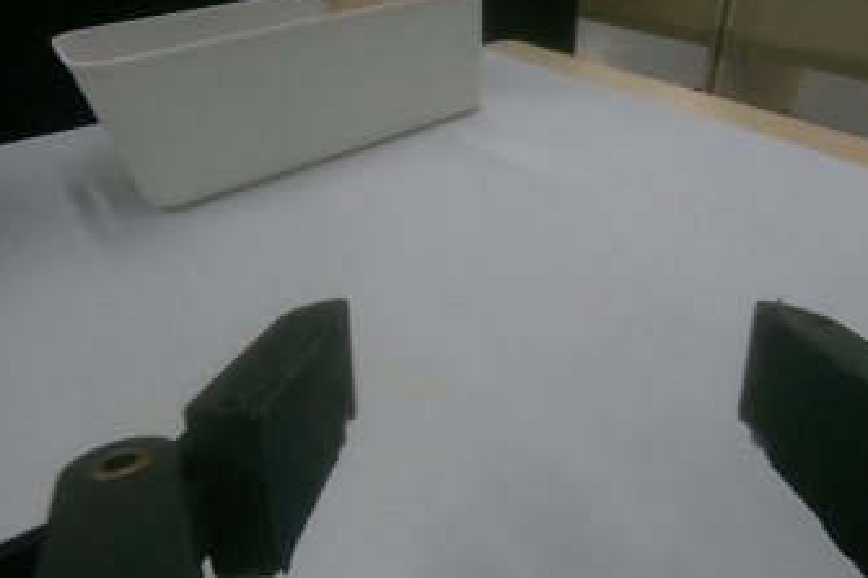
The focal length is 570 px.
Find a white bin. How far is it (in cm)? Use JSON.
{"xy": [239, 89], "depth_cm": 34.1}
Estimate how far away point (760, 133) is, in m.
0.414
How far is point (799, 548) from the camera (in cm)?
17.3
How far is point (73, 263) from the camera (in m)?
0.316
